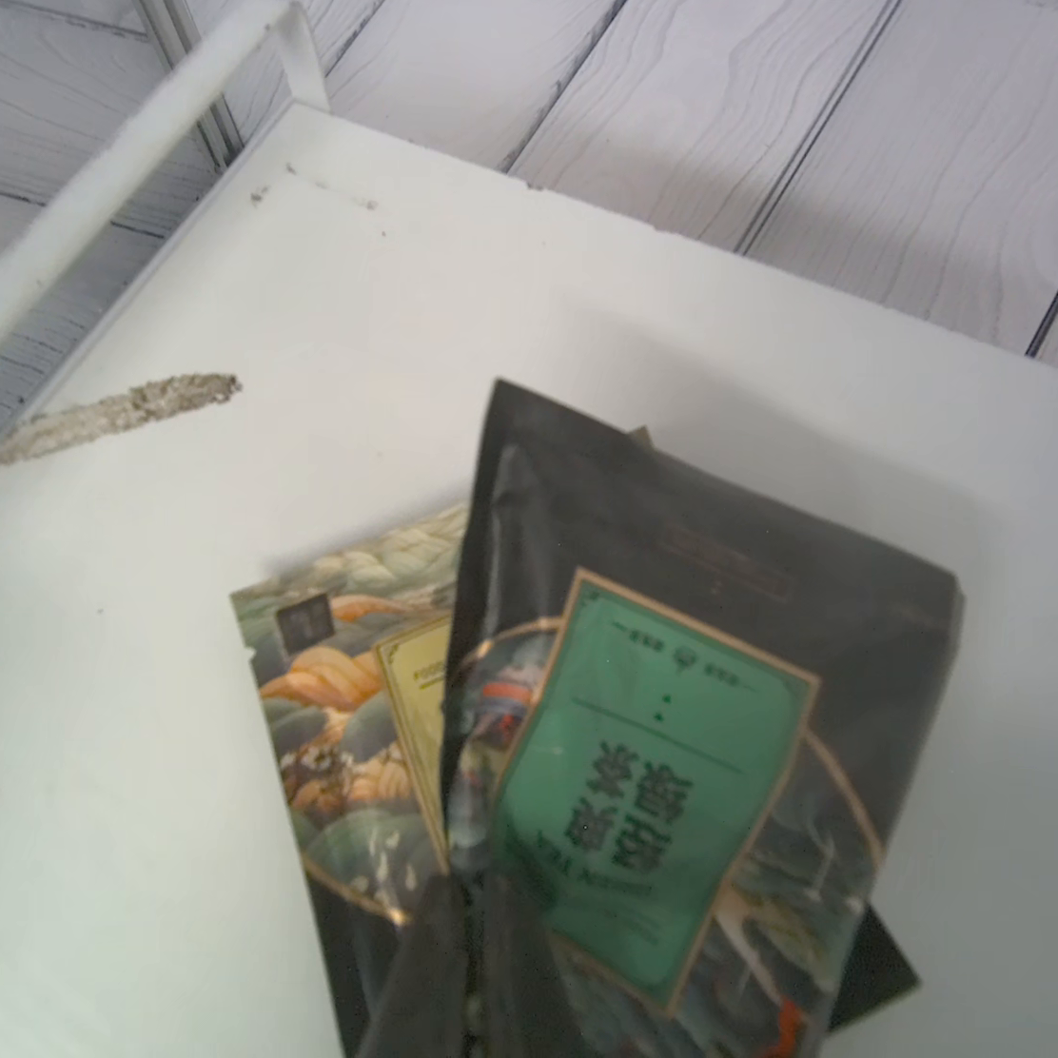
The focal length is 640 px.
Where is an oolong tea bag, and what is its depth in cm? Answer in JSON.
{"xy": [696, 651], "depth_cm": 10.5}
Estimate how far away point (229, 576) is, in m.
0.122
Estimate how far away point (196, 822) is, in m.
0.107
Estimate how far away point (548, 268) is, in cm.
14.7
